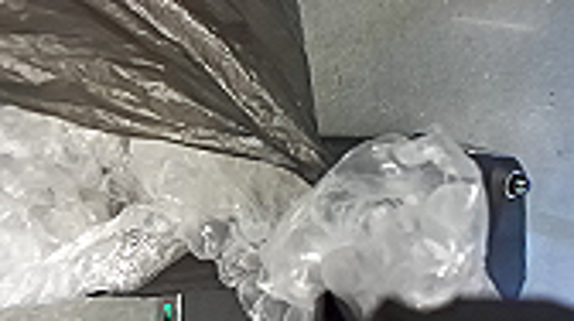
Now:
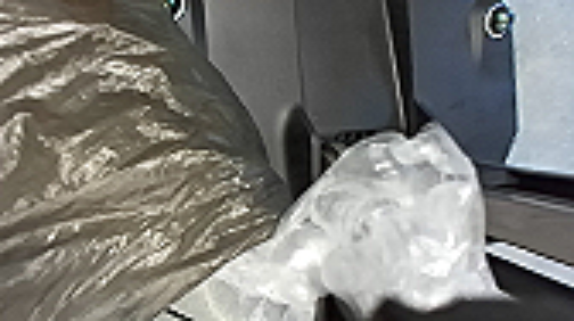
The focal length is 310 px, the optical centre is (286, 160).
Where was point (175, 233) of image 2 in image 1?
out of view
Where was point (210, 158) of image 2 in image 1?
out of view
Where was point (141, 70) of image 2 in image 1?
out of view
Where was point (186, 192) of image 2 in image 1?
out of view
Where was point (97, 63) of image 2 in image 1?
out of view
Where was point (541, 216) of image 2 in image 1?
out of view
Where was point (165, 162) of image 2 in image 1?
out of view
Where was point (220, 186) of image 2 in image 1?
out of view
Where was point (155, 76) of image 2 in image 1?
out of view
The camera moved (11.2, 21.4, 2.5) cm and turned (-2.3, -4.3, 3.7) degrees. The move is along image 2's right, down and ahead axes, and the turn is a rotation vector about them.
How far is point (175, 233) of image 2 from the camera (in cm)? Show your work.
In image 1: out of view, so can't triangulate
Estimated depth ≈ 12.2 cm
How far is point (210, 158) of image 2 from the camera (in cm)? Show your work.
In image 1: out of view, so can't triangulate
Estimated depth ≈ 13.1 cm
